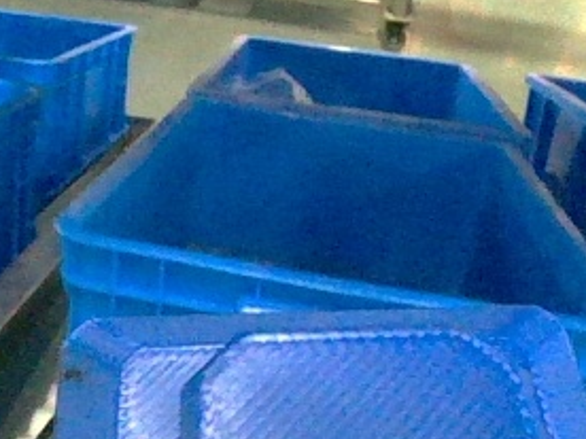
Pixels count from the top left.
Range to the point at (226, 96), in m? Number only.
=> 0.860
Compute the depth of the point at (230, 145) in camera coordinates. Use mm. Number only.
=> 858
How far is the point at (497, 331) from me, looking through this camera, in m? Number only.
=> 0.070
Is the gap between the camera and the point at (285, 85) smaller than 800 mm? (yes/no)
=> No.
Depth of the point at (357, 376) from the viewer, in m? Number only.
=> 0.067
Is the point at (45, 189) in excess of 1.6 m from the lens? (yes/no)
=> No.
